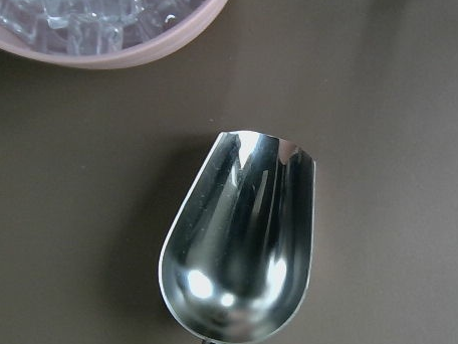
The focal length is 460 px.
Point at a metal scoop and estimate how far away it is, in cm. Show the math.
Position in the image: (237, 249)
Edges: (159, 269), (282, 326)
Span in the image = √((282 - 159)² + (326 - 269)²) = 136 px
True span ≈ 8.8 cm
Depth = focal length · true span / span in the image = 460 · 8.8 / 136 = 29.8 cm
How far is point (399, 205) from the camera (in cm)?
35.1
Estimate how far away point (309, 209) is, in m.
0.32
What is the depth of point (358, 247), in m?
0.35
